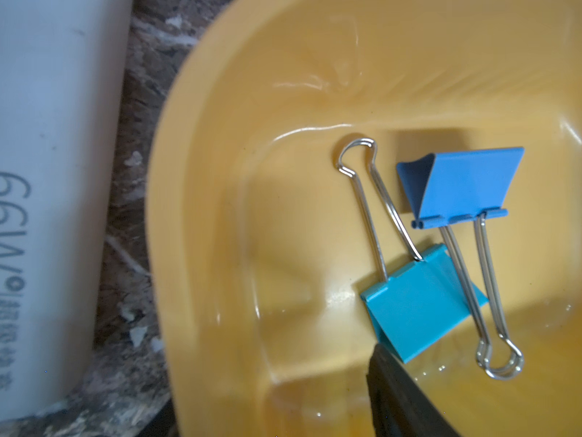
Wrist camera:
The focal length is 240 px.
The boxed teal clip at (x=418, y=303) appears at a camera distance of 11.7 centimeters.
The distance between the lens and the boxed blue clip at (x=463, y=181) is 10.8 centimeters.
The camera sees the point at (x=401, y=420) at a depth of 6.4 centimeters.
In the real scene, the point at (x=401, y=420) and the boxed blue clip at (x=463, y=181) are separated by 9.3 centimeters, point to point.
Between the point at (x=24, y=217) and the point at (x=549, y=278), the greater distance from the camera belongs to the point at (x=549, y=278).
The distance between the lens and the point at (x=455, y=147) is 12.6 centimeters.
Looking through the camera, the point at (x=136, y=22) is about 9.5 centimeters away.
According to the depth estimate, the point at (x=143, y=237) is 10.2 centimeters from the camera.
